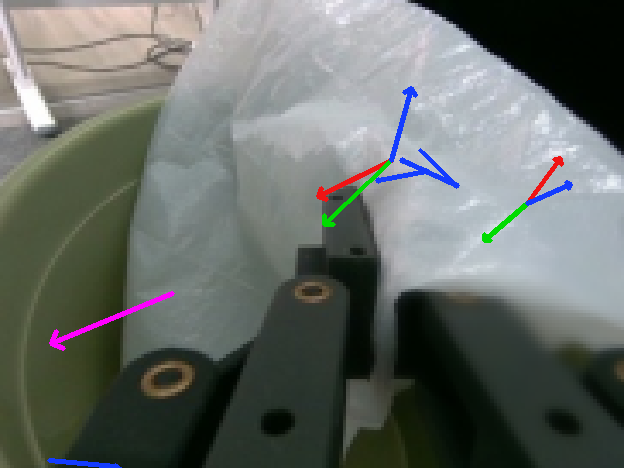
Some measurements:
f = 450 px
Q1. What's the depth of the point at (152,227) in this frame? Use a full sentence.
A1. The photo places the point at (152,227) at a depth of 18 cm.

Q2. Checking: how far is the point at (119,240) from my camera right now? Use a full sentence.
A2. The point at (119,240) is at a depth of 19 cm.

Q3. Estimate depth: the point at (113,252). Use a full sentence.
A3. The distance from the camera to the point at (113,252) comes out to 18 cm.

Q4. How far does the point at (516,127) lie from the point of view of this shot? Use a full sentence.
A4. The depth of the point at (516,127) is 11 cm.

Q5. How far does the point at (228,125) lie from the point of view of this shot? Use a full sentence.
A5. The distance from the camera to the point at (228,125) is 17 cm.

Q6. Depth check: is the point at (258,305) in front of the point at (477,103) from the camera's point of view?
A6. No

